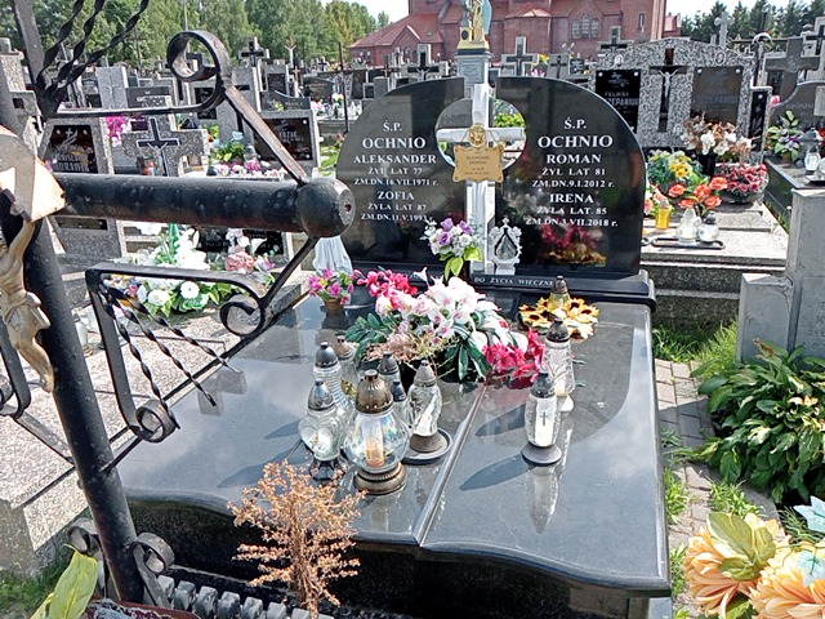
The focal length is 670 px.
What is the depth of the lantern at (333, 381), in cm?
205.3
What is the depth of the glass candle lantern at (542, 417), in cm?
198.4
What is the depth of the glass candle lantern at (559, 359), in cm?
222.1
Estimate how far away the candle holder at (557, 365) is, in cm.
222.1
